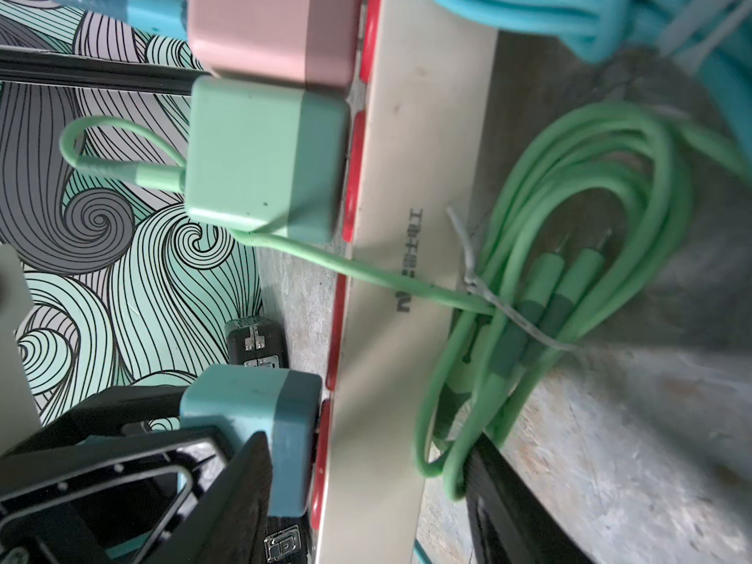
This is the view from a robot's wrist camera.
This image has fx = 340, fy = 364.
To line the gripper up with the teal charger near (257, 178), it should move 3.0 centimeters left and 6.4 centimeters up.
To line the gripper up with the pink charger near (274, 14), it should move 2.3 centimeters left and 10.1 centimeters up.
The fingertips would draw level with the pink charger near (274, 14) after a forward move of 3.9 centimeters.
